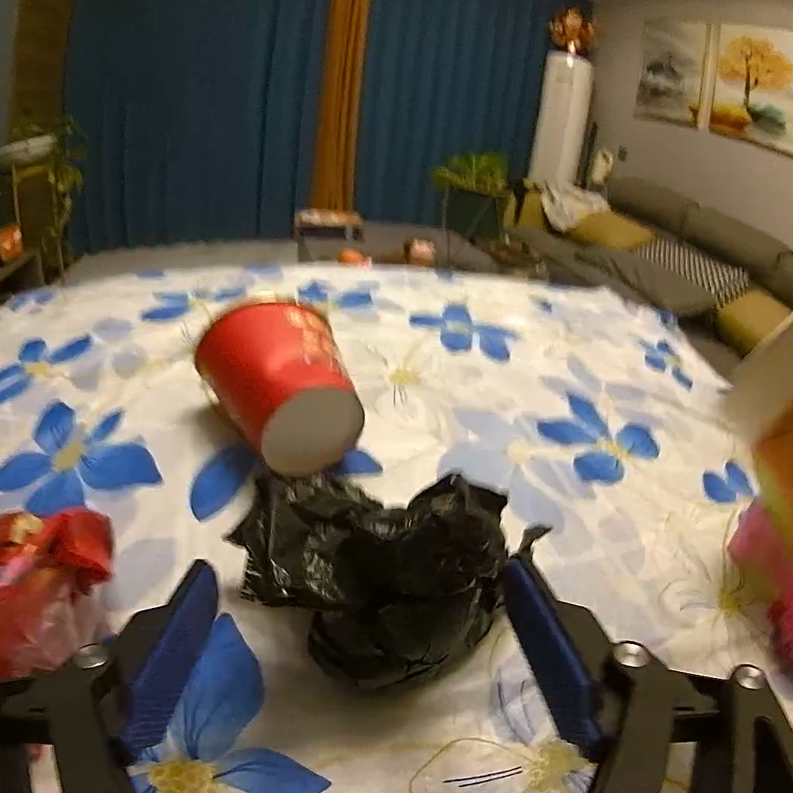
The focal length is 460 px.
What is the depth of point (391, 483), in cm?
22.1
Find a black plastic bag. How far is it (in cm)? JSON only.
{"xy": [402, 588], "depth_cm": 10.8}
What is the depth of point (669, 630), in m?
0.16
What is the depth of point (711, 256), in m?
1.62
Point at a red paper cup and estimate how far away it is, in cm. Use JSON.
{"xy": [268, 361], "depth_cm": 20.2}
